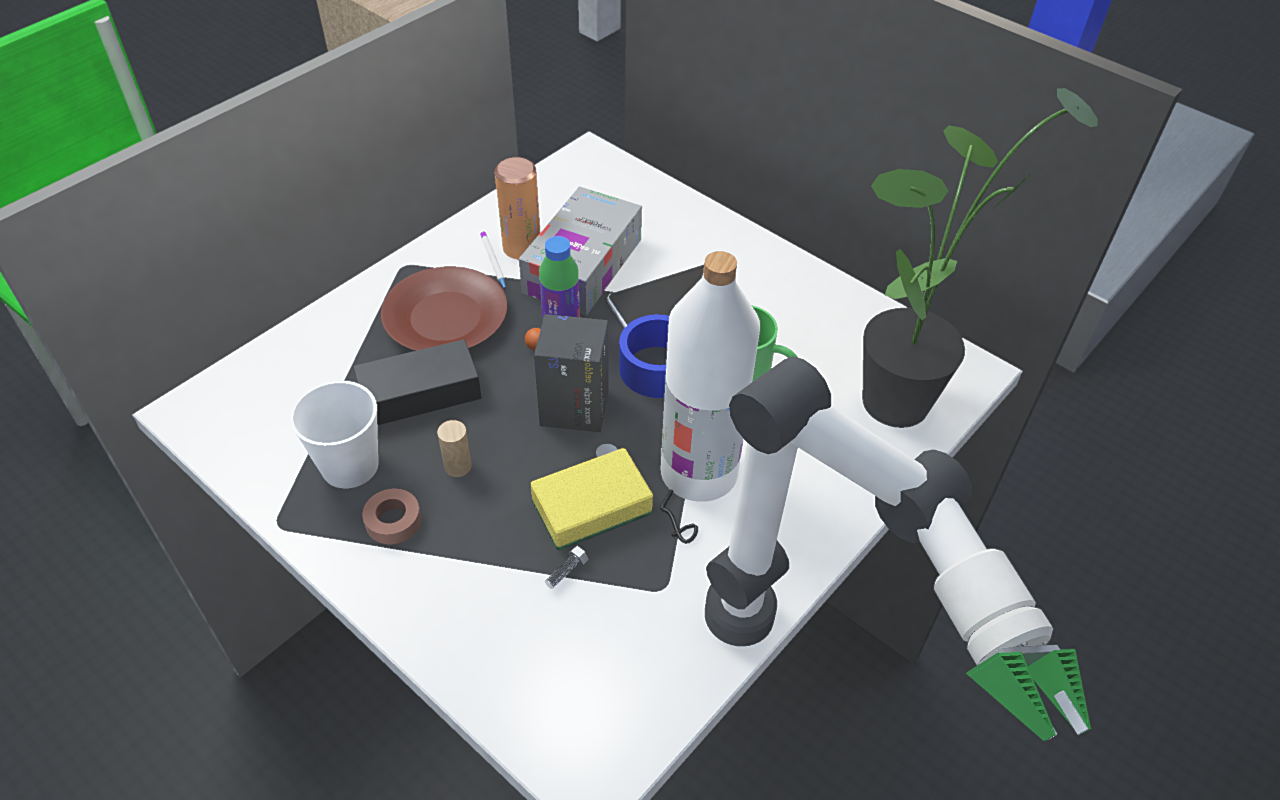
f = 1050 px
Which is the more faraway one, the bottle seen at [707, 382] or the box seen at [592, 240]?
the box

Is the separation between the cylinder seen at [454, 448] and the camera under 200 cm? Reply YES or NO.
YES

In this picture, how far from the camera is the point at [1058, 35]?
224 cm

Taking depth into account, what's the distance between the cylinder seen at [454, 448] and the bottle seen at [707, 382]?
30 cm

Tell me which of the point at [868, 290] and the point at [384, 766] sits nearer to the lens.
the point at [868, 290]

